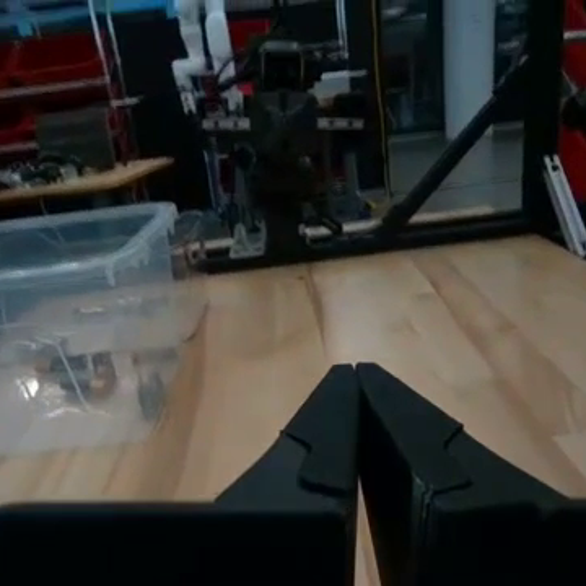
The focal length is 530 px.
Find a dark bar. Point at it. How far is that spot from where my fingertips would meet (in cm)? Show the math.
Where the fingertips would meet: pixel (348, 389), depth: about 11.0 cm
Dark bar: pixel (402, 210), depth: about 74.7 cm
Forward = object depth - fingertip depth = 74.7 - 11.0 = 63.7 cm
Right of the fingertips: about 13.6 cm
Down from the fingertips: about -14.2 cm
Straight-line distance = sqrt(forward^2 + right^2 + down^2) = sqrt(63.7^2 + 13.6^2 + (-14.2)^2) = 66.7 cm
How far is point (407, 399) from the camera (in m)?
0.09
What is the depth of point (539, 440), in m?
0.36
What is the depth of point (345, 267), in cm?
72.2
